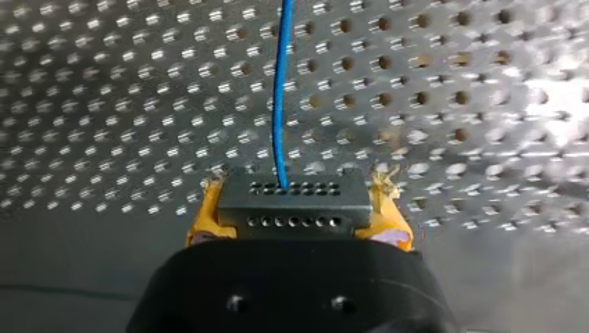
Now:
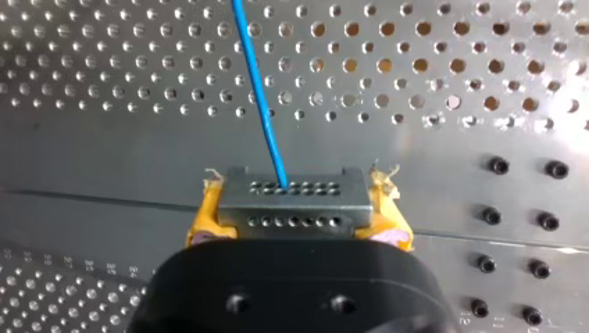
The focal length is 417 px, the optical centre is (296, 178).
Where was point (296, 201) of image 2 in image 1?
moved
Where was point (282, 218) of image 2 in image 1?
moved
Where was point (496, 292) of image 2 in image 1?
out of view
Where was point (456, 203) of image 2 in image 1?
hidden
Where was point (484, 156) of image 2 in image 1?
hidden
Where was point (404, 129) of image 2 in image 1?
hidden
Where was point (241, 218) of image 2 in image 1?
moved
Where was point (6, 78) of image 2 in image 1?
out of view
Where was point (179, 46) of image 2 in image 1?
[65, 147]
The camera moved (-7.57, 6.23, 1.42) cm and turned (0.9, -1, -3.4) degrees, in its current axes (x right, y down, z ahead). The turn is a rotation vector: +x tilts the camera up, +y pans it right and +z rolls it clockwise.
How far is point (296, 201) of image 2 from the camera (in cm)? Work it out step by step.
Match in image 1: it moved, so can't triangulate
Depth by eye ≈ 12.0 cm
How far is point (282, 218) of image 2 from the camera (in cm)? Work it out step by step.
Match in image 1: it moved, so can't triangulate
Depth by eye ≈ 12.0 cm
